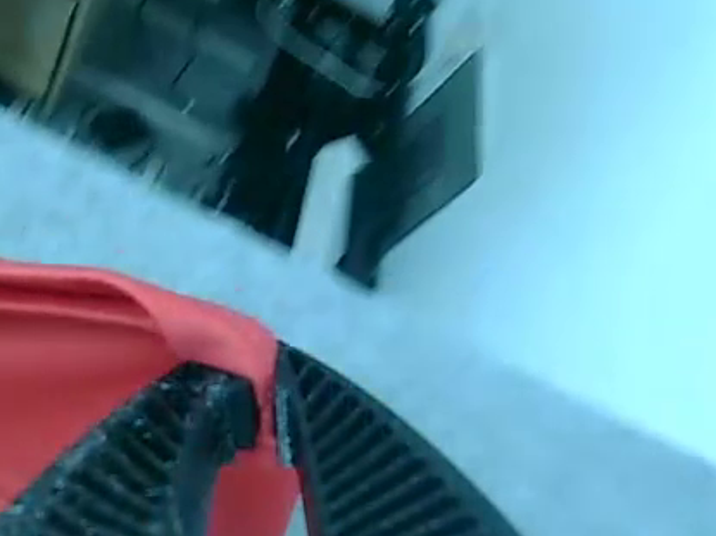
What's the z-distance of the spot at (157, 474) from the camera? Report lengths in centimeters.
10.0 cm.
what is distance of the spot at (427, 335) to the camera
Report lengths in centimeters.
47.7 cm.
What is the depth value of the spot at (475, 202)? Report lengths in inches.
45.4 in.
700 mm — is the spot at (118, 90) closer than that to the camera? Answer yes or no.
No.
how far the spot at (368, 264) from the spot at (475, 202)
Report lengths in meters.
0.308 m.
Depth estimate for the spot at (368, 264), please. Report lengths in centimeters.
140.8 cm.
